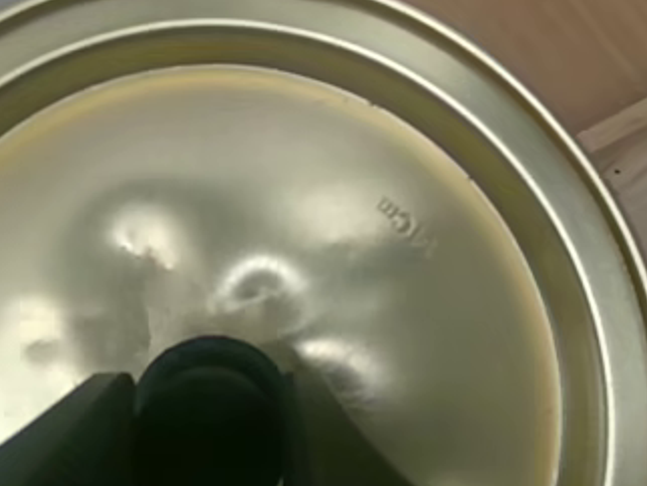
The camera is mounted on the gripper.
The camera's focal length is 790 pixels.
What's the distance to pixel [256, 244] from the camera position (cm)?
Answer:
14.6
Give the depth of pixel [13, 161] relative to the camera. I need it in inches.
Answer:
5.7
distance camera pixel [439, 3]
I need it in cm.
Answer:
31.6
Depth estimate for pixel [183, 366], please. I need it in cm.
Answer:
12.4
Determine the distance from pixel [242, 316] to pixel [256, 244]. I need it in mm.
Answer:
14
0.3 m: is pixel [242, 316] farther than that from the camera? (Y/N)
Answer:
N
